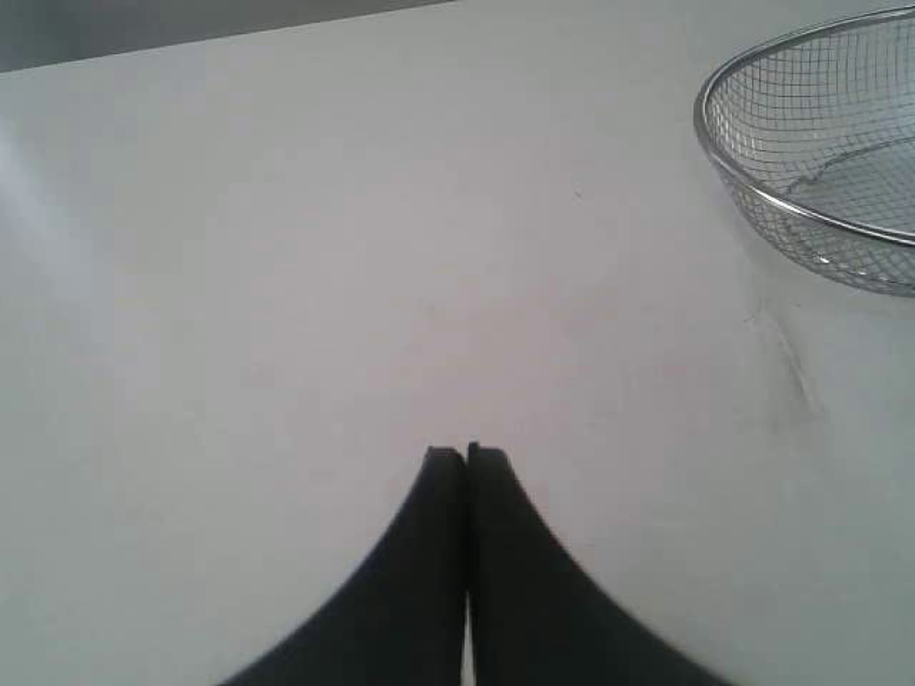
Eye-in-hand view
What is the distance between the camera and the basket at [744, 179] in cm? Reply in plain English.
Close to 30.5 cm.
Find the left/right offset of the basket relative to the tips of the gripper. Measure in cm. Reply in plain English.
Something like 12.2 cm right.
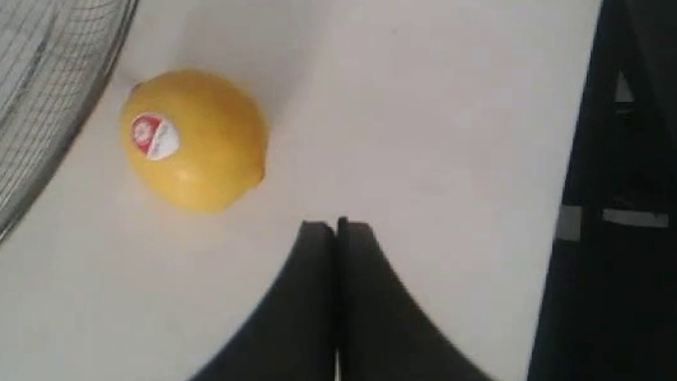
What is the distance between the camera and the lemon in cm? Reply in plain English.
Close to 24.4 cm.
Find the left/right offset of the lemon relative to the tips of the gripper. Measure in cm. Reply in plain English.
Something like 5.3 cm left.
